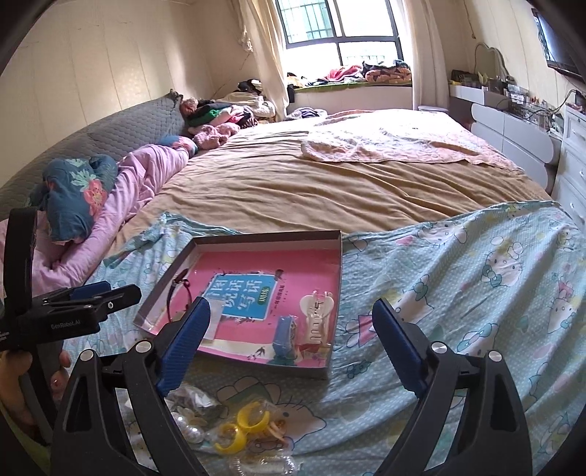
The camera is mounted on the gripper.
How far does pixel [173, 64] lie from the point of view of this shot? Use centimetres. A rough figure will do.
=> 167
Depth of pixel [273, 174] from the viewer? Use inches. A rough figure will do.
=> 28
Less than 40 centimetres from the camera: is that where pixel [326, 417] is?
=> yes
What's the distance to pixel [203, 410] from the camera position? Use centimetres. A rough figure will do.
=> 18
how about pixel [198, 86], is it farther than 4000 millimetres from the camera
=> no
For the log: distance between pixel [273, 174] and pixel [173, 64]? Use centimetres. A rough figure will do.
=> 237
